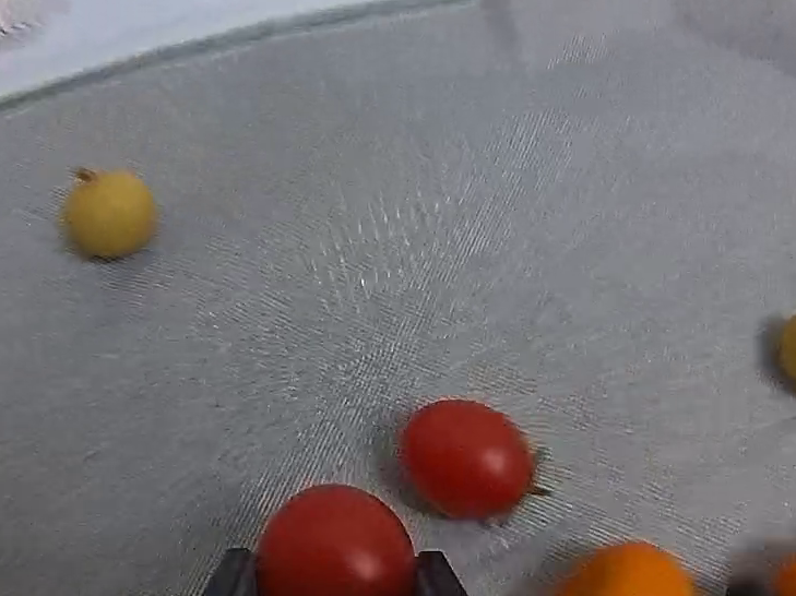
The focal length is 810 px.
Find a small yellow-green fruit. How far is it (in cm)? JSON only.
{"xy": [110, 207], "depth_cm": 22.0}
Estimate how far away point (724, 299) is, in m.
0.229
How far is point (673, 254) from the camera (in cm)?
23.5
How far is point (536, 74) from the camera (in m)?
0.263
